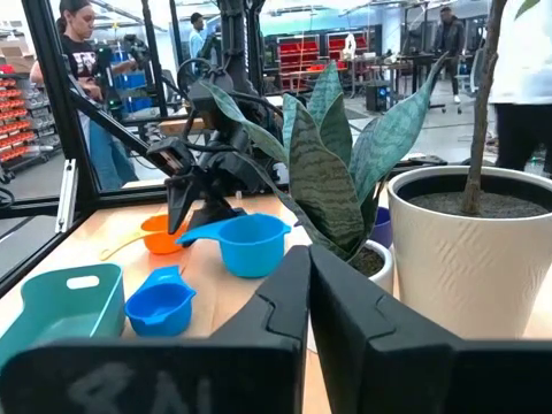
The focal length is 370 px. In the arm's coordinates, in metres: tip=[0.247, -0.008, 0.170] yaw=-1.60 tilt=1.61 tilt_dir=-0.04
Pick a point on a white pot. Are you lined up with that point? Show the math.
White pot: pixel (474, 262)
Where the gripper would land if lowered straight down: below the image
Error right in the image ≈ 0.126 m
Error up in the image ≈ 0.136 m
Image right, in the arm's axes = (cos(yaw), sin(yaw)) = (cos(-1.60), sin(-1.60)) = (-0.029, -1.000)
Image up, in the arm's axes = (-sin(yaw), cos(yaw)) = (1.000, -0.029)
Move = error right × image right + error up × image up = 0.126 × (-0.029, -1.000) + 0.136 × (1.000, -0.029) = (0.132, -0.130) m
New position = tip + move = (0.247, -0.008) + (0.132, -0.130) = (0.379, -0.138) m
Length of the move = √(0.132² + (-0.130)²) = 0.185 m
Lined up (within 0.02 m)? 0.185 ≥ 0.02, so no
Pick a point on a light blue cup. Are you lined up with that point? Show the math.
Light blue cup: pixel (160, 304)
Where the gripper would land if lowered straight down: below the image
Error right in the image ≈ -0.148 m
Error up in the image ≈ 0.255 m
Image right, in the arm's axes = (cos(yaw), sin(yaw)) = (cos(-1.60), sin(-1.60)) = (-0.029, -1.000)
Image up, in the arm's axes = (-sin(yaw), cos(yaw)) = (1.000, -0.029)
Move = error right × image right + error up × image up = -0.148 × (-0.029, -1.000) + 0.255 × (1.000, -0.029) = (0.259, 0.141) m
New position = tip + move = (0.247, -0.008) + (0.259, 0.141) = (0.506, 0.133) m
Length of the move = √(0.259² + 0.141²) = 0.295 m
Lined up (within 0.02 m)? 0.295 ≥ 0.02, so no
